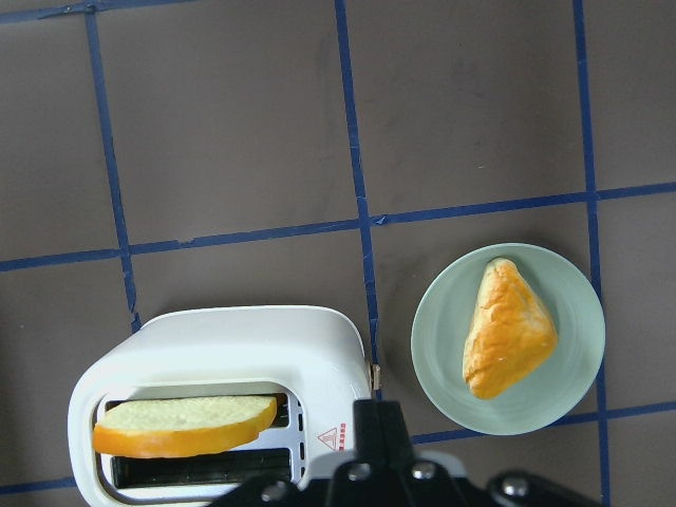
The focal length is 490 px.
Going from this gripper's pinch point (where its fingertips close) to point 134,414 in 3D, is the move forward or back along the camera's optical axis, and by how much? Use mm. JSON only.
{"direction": "forward", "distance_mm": 164}

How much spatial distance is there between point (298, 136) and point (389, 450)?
1.329 ft

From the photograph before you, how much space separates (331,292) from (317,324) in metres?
0.078

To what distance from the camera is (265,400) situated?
0.346 metres

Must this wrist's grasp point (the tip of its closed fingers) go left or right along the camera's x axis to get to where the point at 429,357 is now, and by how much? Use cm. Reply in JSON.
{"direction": "right", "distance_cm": 7.7}

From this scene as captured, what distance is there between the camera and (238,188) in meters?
0.493

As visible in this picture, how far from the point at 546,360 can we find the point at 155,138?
1.514 feet

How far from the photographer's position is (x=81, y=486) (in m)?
0.365

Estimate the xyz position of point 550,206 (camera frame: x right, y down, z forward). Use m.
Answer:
(0.215, -0.045, 0.507)

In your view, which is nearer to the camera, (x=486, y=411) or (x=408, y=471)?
(x=408, y=471)

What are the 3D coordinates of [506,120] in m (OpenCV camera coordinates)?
(0.165, -0.131, 0.495)

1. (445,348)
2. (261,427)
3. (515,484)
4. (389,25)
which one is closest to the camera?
(515,484)

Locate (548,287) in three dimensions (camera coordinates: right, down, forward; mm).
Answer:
(213, 39, 508)

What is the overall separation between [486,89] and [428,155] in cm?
8.8

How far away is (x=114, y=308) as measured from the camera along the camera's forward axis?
1.643ft

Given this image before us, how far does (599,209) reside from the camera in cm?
50.9

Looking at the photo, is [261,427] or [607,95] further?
[607,95]

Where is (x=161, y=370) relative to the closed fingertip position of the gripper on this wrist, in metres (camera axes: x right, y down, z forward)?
(-0.140, 0.025, 0.186)

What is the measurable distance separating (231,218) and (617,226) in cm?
40.1

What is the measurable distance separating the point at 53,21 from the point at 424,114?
372 mm

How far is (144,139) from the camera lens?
1.588 feet

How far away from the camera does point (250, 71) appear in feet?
1.576

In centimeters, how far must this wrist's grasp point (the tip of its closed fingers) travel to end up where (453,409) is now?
37.6

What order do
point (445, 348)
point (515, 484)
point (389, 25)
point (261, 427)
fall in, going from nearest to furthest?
point (515, 484)
point (261, 427)
point (389, 25)
point (445, 348)

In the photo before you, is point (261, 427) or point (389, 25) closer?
point (261, 427)

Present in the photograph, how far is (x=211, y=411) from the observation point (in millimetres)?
319

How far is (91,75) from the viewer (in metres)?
0.475
